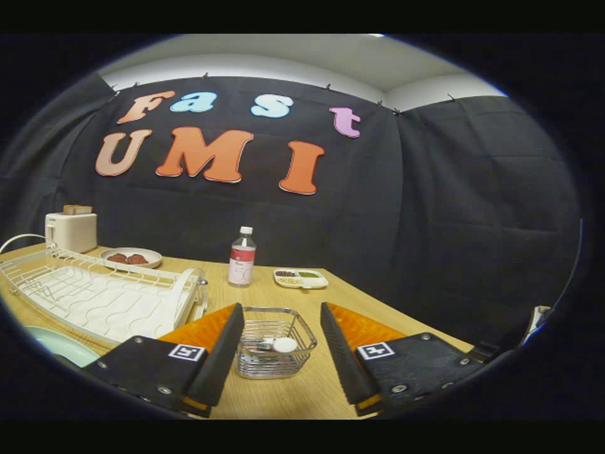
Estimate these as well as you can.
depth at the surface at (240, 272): 47 cm
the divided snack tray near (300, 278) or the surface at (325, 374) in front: the surface at (325, 374)
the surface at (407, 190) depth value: 89 cm
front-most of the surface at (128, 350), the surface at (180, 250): the surface at (128, 350)
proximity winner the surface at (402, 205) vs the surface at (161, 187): the surface at (161, 187)
